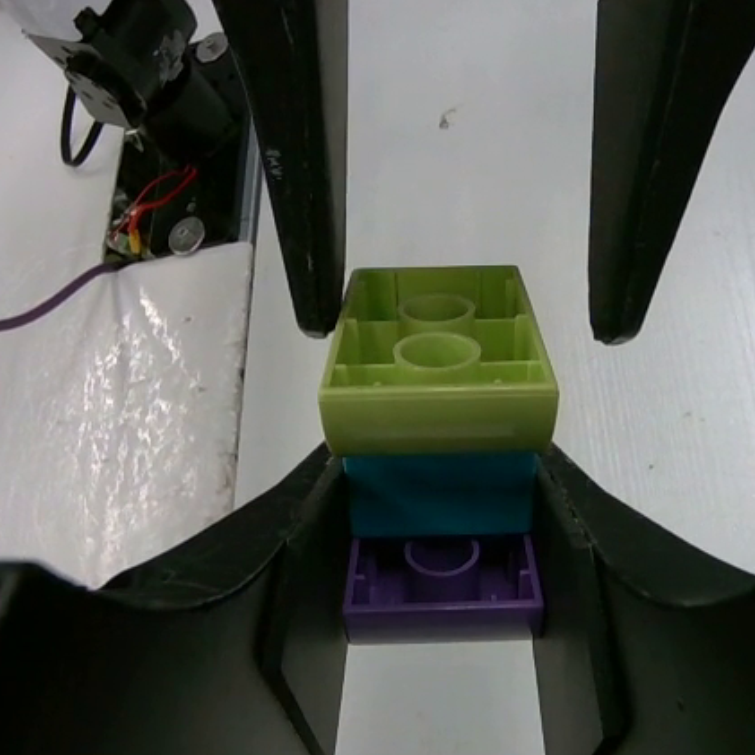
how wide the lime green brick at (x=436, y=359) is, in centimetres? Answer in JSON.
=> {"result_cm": 3.1}
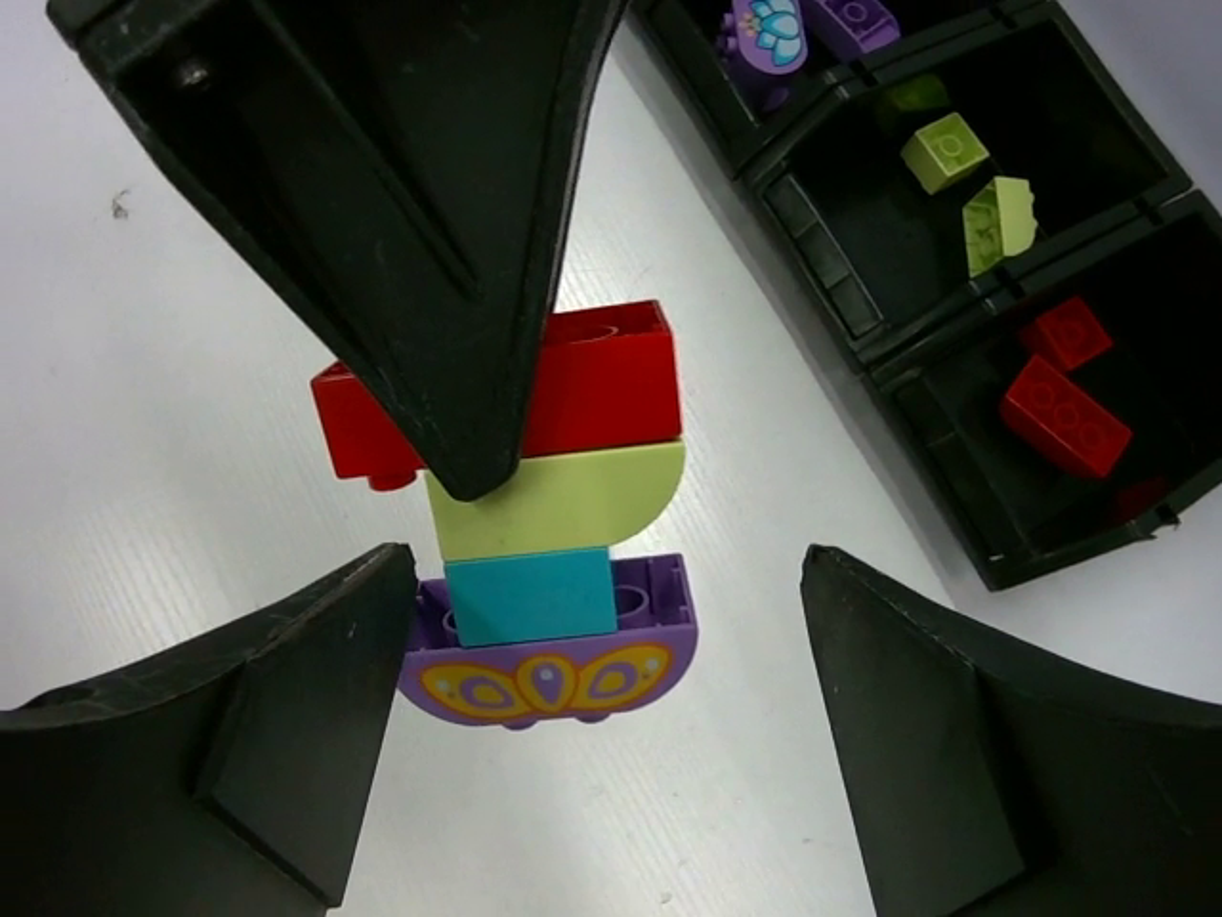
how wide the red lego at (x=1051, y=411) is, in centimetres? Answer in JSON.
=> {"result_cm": 3.7}
